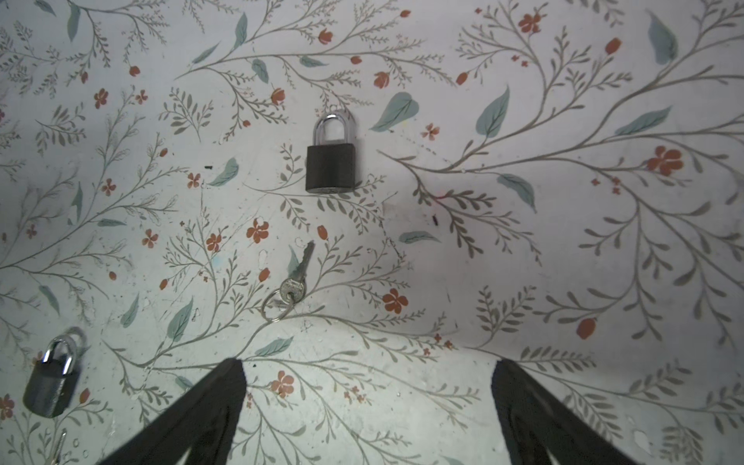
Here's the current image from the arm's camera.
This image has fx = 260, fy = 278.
Operator: Which sideways error, left or right from the camera's view, does the small silver key at 293,288 have when the gripper is the reference?
1: left
2: right
Robot: 1
Operator: To extend this photo's scene beyond the small silver key at 293,288, continuing away from the gripper, should I add canvas on the right or left edge?
1: right
2: left
Robot: 2
